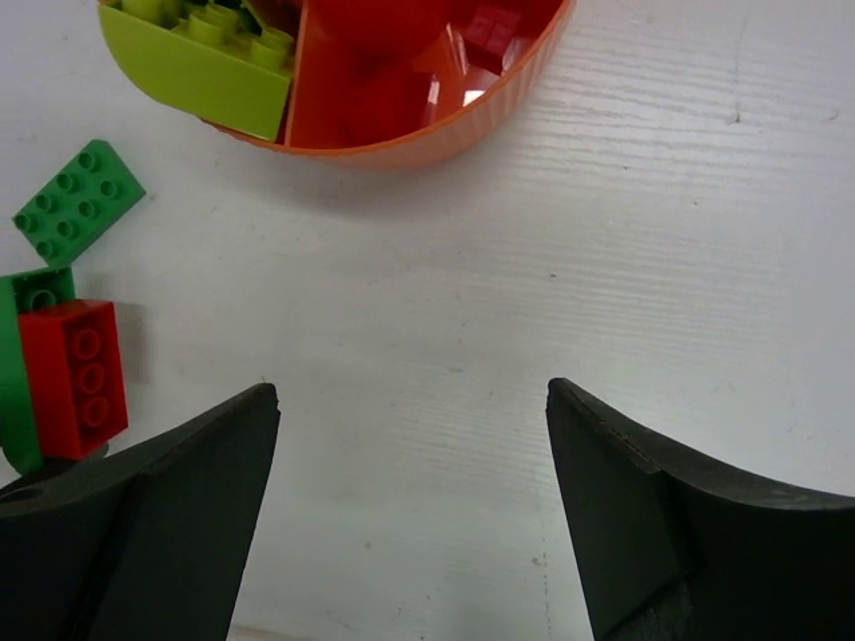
Is the green plate at x=76, y=200 or the lime lego at x=201, y=66 located closer to the gripper's fingertips?
=> the lime lego
If the held red lego at x=74, y=374 is the reference, is the lime lego at x=201, y=66 closer to the camera or farther away?
=> closer
Would the held red lego at x=74, y=374 need to be nudged right or left to be horizontally centred in the image?
=> right
I need the image direction: is the green plate at x=76, y=200 up or down from the held red lego at x=74, y=374 in this shot?
=> up
